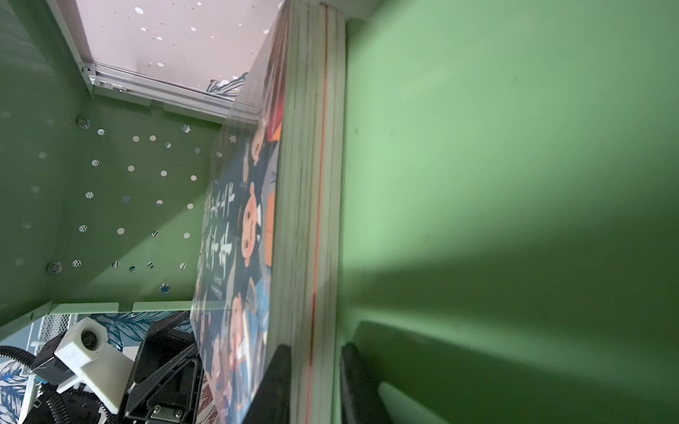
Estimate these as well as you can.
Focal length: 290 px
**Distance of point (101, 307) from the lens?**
The camera is separated from point (101, 307) by 10.0 in.

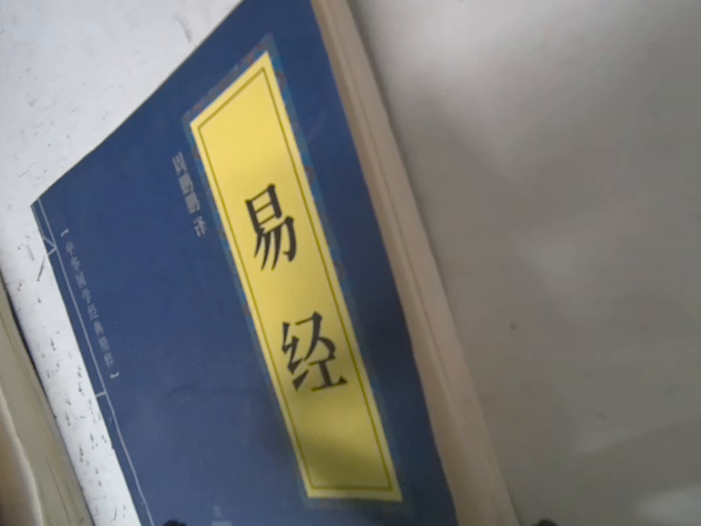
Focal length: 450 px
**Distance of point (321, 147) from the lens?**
The camera is separated from point (321, 147) by 3.5 in.

